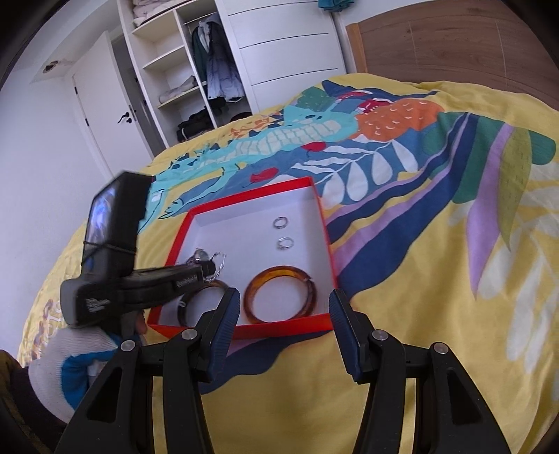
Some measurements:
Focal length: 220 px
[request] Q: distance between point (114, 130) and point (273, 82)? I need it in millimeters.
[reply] 1523
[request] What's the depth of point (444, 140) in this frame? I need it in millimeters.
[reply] 268
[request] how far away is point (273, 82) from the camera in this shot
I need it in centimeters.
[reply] 117.7
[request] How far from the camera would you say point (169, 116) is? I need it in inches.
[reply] 52.1
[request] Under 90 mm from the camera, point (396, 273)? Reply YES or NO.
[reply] NO
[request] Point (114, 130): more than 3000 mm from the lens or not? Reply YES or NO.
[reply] NO
